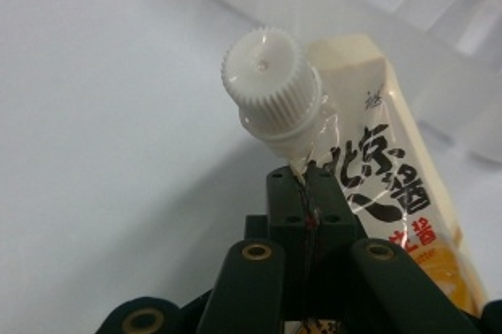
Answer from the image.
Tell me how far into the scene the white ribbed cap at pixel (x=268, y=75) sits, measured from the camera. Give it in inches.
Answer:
3.3 in
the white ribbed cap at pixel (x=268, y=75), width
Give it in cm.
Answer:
2.0 cm
